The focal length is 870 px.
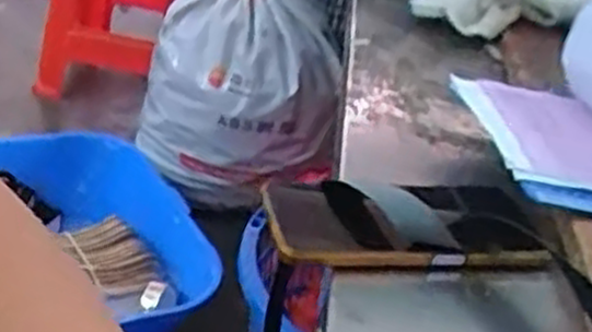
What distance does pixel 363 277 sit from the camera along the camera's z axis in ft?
1.630

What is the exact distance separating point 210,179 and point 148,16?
111.9 centimetres

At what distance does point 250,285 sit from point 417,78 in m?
0.512

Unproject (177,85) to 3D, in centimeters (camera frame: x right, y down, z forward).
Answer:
(-22.1, -15.1, 160.9)

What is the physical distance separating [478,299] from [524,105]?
21.5 cm

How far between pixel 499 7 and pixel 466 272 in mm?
378

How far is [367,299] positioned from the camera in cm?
49.1

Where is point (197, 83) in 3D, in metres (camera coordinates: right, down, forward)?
(-0.179, -0.150, 1.567)

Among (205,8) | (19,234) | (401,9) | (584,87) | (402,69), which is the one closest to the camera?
(19,234)

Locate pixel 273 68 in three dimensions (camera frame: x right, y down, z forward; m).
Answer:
(-0.042, -0.176, 1.565)

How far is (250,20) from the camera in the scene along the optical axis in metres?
1.567

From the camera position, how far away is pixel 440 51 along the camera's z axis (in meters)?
0.815

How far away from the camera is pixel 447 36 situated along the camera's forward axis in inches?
32.31

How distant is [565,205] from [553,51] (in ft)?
0.985

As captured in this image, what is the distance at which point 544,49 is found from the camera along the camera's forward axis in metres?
0.814

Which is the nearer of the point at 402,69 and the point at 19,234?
the point at 19,234

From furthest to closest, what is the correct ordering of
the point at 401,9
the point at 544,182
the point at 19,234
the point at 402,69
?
the point at 401,9 > the point at 402,69 > the point at 544,182 > the point at 19,234

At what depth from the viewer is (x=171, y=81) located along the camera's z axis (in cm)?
162.0

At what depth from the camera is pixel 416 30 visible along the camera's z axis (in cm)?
84.2

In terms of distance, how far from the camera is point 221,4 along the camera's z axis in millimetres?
1557

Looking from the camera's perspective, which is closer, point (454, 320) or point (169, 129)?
point (454, 320)

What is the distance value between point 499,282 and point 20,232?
0.337 m
